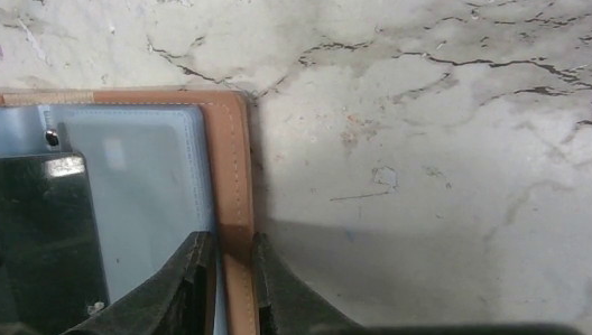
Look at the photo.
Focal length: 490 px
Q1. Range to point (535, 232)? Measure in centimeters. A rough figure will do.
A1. 13 centimeters

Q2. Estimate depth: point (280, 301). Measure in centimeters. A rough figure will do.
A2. 9 centimeters

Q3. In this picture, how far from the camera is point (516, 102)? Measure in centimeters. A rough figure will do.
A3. 12 centimeters

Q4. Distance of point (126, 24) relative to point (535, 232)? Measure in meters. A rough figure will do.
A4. 0.13 meters

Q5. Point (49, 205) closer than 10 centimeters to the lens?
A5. no

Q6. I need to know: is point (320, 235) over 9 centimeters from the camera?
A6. yes

